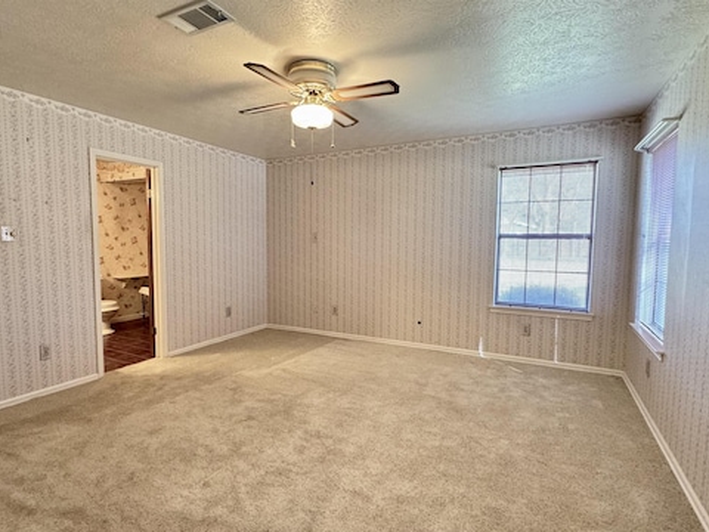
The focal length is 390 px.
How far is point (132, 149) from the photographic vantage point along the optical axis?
3855 mm

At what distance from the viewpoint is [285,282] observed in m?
5.64

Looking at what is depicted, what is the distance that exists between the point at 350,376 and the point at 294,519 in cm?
192

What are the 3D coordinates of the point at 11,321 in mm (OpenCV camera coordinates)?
(-2717, 437, 3055)

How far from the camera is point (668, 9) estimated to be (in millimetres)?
1924

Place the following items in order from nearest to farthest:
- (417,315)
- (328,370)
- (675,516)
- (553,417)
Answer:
(675,516) < (553,417) < (328,370) < (417,315)

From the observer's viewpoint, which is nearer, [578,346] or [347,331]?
[578,346]

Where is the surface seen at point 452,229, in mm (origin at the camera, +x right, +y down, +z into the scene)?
(1133, -419, 4505)

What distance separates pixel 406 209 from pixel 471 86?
1.98 metres

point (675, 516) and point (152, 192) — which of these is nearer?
point (675, 516)

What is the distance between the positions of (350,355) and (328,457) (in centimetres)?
207

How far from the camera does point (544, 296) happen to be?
4.20m

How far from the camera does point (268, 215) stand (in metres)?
5.68

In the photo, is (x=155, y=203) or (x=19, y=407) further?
(x=155, y=203)

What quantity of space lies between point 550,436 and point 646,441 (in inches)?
23.7

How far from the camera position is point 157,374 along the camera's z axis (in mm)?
3729

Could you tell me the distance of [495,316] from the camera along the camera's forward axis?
4.36 metres

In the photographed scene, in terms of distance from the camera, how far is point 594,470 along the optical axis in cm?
224

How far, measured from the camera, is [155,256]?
4.23m

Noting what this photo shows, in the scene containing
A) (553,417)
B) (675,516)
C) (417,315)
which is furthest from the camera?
(417,315)

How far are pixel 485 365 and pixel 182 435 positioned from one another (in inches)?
115

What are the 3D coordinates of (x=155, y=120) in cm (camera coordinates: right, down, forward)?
(-192, -141, 374)

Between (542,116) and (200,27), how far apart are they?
3.01 m
